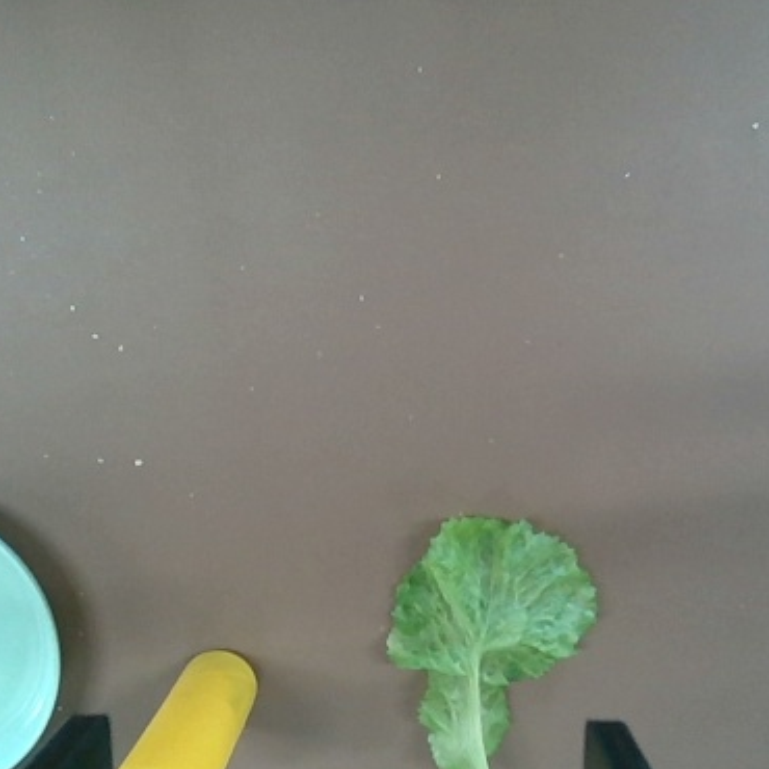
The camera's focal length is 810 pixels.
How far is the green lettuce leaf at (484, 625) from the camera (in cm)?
49.3
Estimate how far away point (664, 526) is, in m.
0.473
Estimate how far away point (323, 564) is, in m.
0.484
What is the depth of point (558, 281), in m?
0.447
